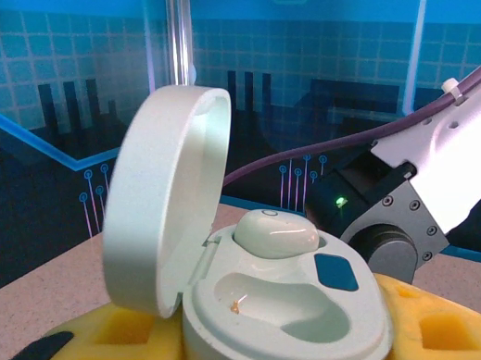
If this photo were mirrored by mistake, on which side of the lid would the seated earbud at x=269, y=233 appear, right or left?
Left
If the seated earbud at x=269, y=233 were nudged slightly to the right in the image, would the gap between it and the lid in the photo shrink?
No
